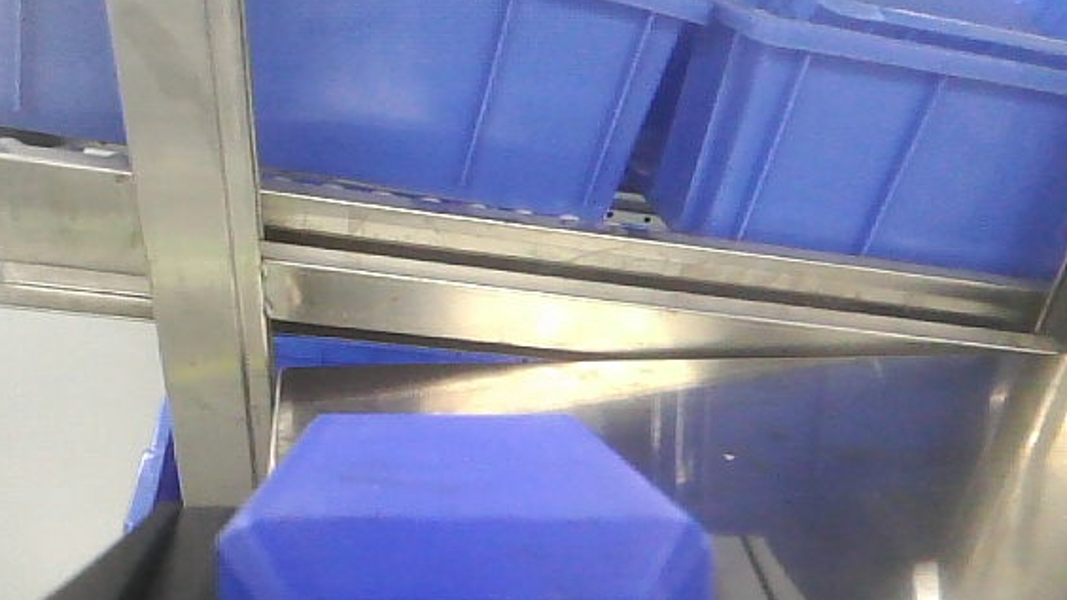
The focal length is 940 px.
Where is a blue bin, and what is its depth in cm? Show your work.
Position in the image: (825, 139)
Edge pixels: (849, 253), (896, 38)
Size in pixels = sqrt((896 - 849)^2 + (253 - 38)^2) = 220 px
Real size ≈ 14.8 cm
Depth = focal length * real size / size in pixels = 940 * 14.8 / 220 = 63.2 cm
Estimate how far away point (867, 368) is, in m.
0.64
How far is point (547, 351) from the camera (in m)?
0.62
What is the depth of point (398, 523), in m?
0.08
